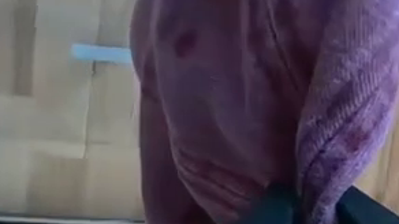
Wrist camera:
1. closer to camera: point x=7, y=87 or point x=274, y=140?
Between point x=7, y=87 and point x=274, y=140, the one closer to the camera is point x=274, y=140.
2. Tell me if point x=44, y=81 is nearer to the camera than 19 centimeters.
no
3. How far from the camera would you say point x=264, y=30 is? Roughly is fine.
Point x=264, y=30 lies at roughly 11 centimeters from the camera.
